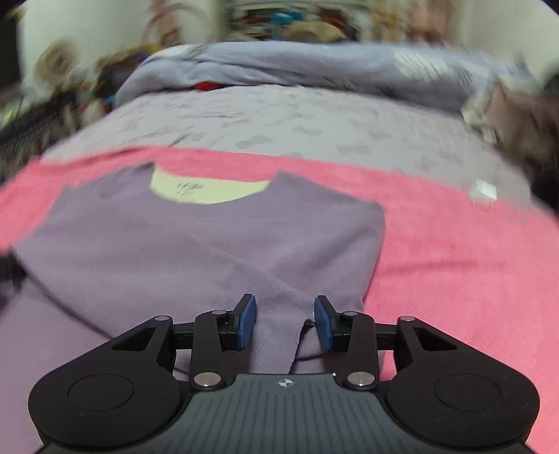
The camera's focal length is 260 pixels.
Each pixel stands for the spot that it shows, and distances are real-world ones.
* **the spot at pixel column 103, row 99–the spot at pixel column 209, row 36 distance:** 44 inches
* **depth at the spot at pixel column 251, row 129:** 17 inches
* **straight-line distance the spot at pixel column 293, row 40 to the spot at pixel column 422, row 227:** 65 inches
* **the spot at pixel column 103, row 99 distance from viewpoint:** 49 inches
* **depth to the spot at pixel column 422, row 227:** 10 inches
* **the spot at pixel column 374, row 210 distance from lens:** 9 inches
